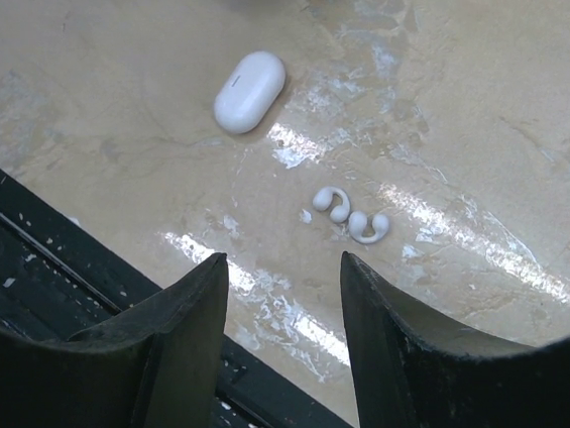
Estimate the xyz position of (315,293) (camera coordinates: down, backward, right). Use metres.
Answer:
(0.057, -0.287, 0.022)

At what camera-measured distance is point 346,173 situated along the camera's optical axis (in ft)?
0.96

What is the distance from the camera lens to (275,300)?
0.29m

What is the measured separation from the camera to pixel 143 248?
0.32m

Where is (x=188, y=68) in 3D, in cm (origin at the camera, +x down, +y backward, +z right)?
(-12.3, -33.4, -8.2)

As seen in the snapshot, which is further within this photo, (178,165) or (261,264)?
(178,165)

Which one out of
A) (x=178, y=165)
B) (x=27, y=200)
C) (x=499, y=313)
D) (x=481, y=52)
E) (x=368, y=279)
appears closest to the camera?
(x=368, y=279)

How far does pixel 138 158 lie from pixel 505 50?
0.29m

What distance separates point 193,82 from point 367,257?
0.662ft

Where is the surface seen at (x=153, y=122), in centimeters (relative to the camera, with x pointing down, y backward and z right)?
(-7.7, -33.5, -11.1)

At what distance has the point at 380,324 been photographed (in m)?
0.08

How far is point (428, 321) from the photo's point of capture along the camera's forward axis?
0.268 feet

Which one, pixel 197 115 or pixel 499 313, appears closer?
pixel 499 313

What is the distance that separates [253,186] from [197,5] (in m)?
0.17

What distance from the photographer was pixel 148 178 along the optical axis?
0.33m

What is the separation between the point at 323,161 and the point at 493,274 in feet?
0.46

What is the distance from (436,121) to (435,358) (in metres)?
0.26

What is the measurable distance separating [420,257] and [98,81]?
1.020 ft

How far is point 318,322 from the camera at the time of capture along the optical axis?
284 millimetres

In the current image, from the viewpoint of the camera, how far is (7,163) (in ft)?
1.20

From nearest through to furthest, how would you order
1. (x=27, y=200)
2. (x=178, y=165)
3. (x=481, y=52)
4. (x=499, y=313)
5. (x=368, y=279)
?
(x=368, y=279)
(x=499, y=313)
(x=481, y=52)
(x=178, y=165)
(x=27, y=200)

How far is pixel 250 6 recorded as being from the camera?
0.33 metres
